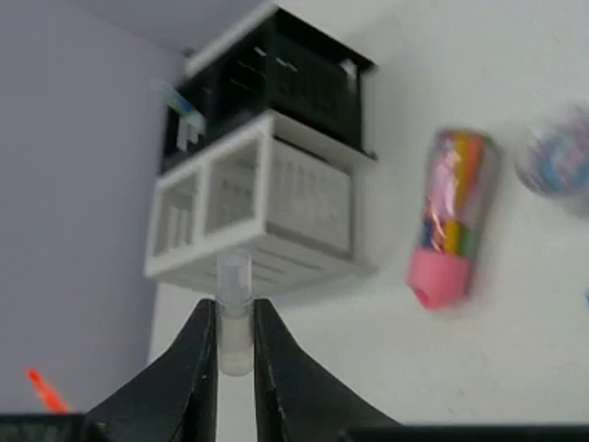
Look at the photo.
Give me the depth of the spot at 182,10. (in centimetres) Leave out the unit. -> 90.4
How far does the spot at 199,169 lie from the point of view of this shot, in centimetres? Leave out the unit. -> 57.3
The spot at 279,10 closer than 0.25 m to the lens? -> No.
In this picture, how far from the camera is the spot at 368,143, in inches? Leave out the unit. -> 24.6
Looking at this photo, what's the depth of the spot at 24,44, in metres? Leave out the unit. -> 0.849
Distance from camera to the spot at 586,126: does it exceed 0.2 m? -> Yes.
